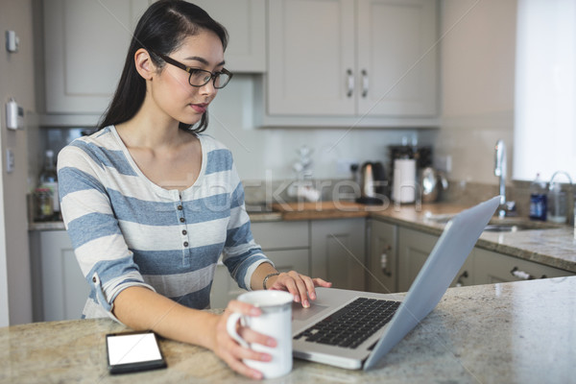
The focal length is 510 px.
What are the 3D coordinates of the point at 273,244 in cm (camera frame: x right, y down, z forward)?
(-8, 27, 268)

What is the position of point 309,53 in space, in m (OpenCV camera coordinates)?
(0.12, -0.78, 2.88)

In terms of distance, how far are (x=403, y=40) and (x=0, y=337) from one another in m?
2.75

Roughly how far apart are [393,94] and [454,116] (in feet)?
1.28

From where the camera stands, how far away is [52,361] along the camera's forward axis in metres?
0.73

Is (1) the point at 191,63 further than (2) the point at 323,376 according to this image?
Yes

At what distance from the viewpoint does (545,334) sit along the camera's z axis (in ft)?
2.73

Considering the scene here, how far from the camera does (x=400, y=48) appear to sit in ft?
9.98

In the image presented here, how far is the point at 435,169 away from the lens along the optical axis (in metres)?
3.30

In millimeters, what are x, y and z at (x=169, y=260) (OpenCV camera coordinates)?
(-274, 158, 1184)

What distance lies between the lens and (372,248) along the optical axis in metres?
2.82

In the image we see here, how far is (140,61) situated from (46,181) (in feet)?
5.83

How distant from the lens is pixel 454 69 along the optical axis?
304cm

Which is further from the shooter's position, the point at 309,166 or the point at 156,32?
the point at 309,166

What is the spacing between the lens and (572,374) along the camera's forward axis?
68cm

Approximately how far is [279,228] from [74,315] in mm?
1092

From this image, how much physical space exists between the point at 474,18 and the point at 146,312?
262 cm

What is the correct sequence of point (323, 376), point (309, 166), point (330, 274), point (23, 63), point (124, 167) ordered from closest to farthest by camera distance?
point (323, 376), point (124, 167), point (23, 63), point (330, 274), point (309, 166)

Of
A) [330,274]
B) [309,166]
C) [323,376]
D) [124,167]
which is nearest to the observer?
[323,376]

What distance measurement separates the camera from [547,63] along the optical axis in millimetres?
2357

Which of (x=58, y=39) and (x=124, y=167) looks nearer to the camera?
(x=124, y=167)

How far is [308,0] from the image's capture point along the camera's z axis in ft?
9.35

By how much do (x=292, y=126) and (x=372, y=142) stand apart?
2.29ft
